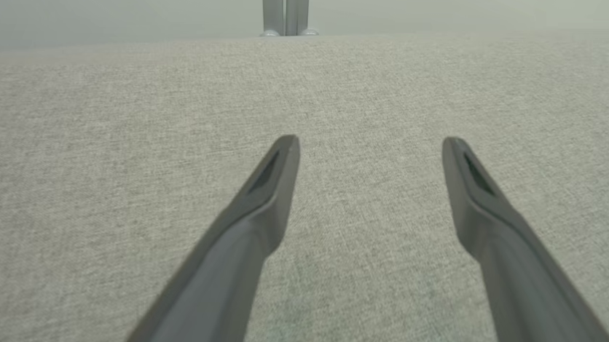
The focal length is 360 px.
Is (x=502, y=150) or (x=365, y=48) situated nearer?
(x=502, y=150)

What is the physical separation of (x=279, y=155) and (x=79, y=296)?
9.0cm

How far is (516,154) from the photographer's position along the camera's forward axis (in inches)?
7.45

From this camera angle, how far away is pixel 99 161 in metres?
0.177

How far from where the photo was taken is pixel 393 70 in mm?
258

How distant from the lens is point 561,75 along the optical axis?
10.63 inches

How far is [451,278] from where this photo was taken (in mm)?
138

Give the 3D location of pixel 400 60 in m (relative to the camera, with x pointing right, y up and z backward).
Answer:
(0.077, 0.090, -0.275)

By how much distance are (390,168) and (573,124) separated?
147 mm

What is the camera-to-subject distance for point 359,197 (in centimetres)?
16.5

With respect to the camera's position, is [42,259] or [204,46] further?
[204,46]

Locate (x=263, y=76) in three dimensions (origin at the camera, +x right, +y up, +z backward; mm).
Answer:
(-28, 65, -245)

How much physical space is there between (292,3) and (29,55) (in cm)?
40.1

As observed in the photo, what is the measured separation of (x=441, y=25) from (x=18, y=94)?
0.668 meters

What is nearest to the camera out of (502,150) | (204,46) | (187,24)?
(502,150)

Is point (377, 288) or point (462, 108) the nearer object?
point (377, 288)

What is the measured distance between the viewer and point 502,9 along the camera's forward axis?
26.06 inches

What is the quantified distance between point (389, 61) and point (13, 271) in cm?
24.6

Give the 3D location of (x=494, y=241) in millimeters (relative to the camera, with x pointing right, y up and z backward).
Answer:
(39, -15, -71)

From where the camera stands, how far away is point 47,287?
13.6 centimetres

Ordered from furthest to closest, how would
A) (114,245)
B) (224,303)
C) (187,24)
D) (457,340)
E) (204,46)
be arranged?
(187,24) > (204,46) > (114,245) > (457,340) > (224,303)

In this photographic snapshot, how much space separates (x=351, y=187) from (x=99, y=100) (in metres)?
0.153

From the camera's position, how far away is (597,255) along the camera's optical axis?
5.72 inches
